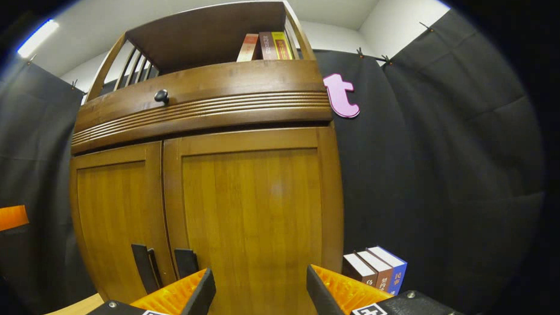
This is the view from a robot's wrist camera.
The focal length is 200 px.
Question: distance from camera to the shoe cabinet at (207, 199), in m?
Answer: The distance between the lens and the shoe cabinet at (207, 199) is 0.269 metres.

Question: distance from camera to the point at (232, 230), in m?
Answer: The distance between the lens and the point at (232, 230) is 0.263 metres.

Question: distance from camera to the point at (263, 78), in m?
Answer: The distance between the lens and the point at (263, 78) is 0.313 metres.

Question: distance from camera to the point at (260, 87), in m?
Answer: The distance between the lens and the point at (260, 87) is 0.306 metres.

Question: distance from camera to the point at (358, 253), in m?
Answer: The distance between the lens and the point at (358, 253) is 0.460 metres.

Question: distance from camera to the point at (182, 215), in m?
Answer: The distance between the lens and the point at (182, 215) is 0.259 metres.

